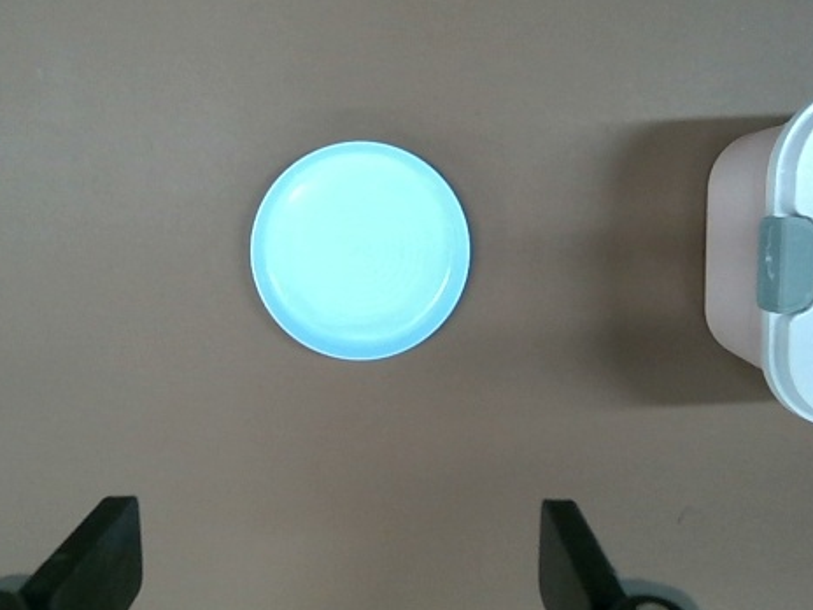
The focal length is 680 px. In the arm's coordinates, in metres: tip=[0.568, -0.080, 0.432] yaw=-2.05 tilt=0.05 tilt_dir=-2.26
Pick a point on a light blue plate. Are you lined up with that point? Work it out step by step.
Light blue plate: pixel (360, 230)
Spot straight below the gripper: (349, 305)
Offset right in the image ≈ 0.011 m
Offset up in the image ≈ 0.064 m
Image right, in the arm's axes = (cos(yaw), sin(yaw)) = (cos(-2.05), sin(-2.05)) = (-0.461, -0.887)
Image up, in the arm's axes = (-sin(yaw), cos(yaw)) = (0.887, -0.461)
Move = offset right × image right + offset up × image up = 0.011 × (-0.461, -0.887) + 0.064 × (0.887, -0.461) = (0.052, -0.039) m
Target = tip + move = (0.568, -0.080) + (0.052, -0.039) = (0.620, -0.119) m
Length of the move = √(0.052² + (-0.039)²) = 0.065 m
Lined up (within 0.02 m)? 0.065 ≥ 0.02, so no
